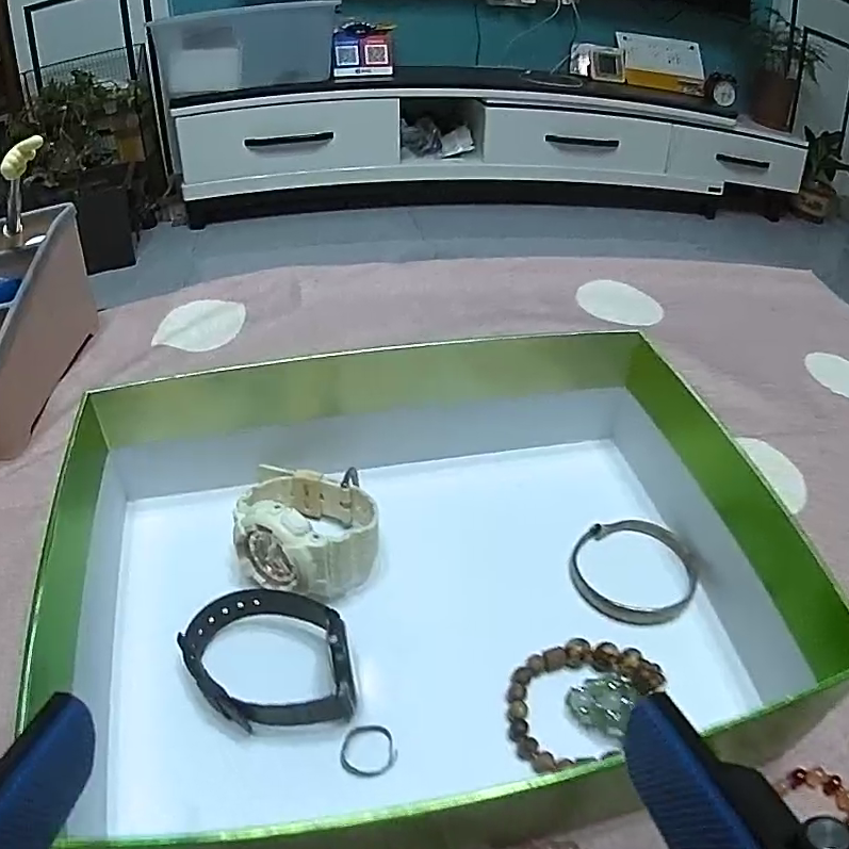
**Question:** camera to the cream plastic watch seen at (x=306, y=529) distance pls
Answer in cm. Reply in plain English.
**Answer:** The cream plastic watch seen at (x=306, y=529) lies at roughly 26.0 cm from the camera.

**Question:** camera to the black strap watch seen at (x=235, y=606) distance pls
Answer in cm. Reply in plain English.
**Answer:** The black strap watch seen at (x=235, y=606) lies at roughly 26.7 cm from the camera.

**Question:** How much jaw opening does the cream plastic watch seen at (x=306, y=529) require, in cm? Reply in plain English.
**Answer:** The width of the cream plastic watch seen at (x=306, y=529) is 6.0 cm.

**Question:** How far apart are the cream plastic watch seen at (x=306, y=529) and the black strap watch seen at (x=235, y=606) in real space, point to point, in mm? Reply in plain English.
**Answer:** In the real scene, the cream plastic watch seen at (x=306, y=529) and the black strap watch seen at (x=235, y=606) are separated by 44 mm, point to point.

